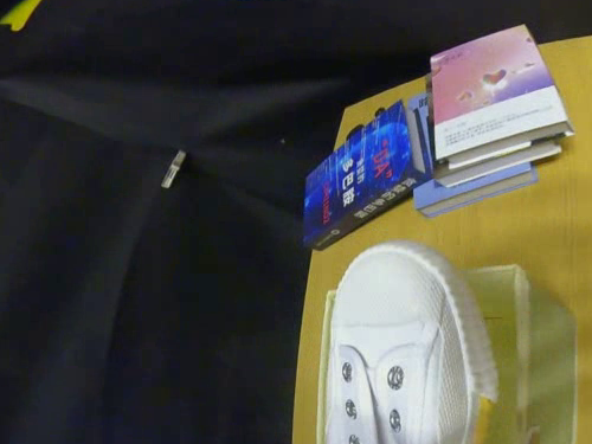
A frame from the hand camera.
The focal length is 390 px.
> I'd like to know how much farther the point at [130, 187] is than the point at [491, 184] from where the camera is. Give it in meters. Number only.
0.537
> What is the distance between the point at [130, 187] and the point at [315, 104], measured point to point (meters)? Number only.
0.513
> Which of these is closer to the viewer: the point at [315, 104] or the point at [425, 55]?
point at [425, 55]
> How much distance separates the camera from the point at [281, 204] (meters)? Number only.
1.104
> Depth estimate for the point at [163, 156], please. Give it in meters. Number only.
1.028
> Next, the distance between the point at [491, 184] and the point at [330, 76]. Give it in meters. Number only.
0.552
